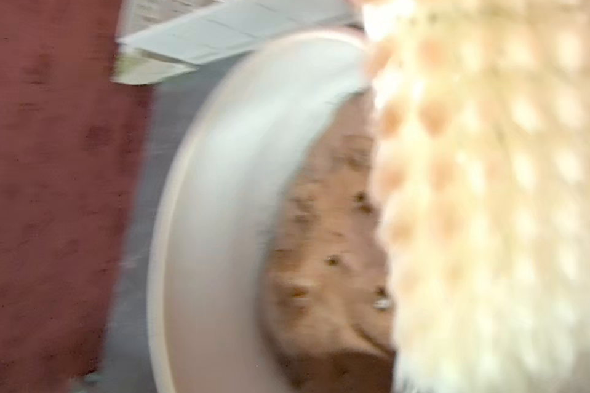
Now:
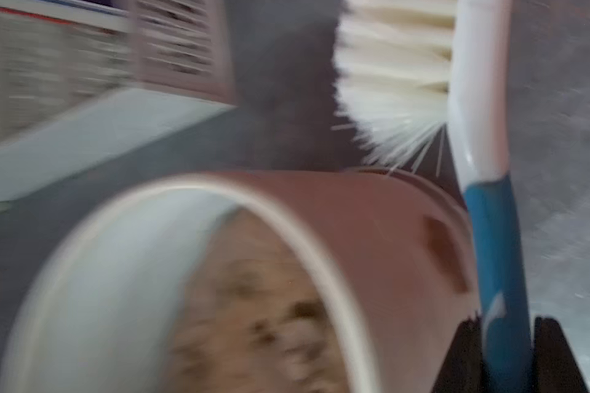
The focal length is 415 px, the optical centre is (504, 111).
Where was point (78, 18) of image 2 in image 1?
out of view
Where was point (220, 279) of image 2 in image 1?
[337, 148]
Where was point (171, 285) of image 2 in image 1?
[299, 143]
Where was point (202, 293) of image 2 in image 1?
[321, 156]
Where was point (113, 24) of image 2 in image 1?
out of view
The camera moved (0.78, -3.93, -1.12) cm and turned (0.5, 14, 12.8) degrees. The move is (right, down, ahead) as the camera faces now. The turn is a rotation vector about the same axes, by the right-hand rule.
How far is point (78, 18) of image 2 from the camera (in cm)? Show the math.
In image 1: out of view, so can't triangulate
Depth ≈ 35.1 cm
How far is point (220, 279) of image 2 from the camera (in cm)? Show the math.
In image 1: (337, 148)
Lens distortion: small, but non-square pixels can throw off triangulation
Depth ≈ 25.2 cm
